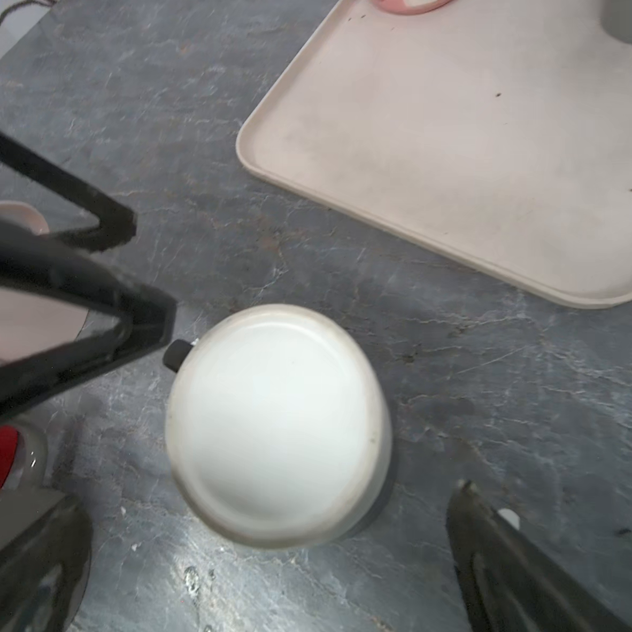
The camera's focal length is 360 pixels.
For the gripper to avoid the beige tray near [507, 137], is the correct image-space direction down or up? Down
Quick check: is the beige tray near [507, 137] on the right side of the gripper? Yes
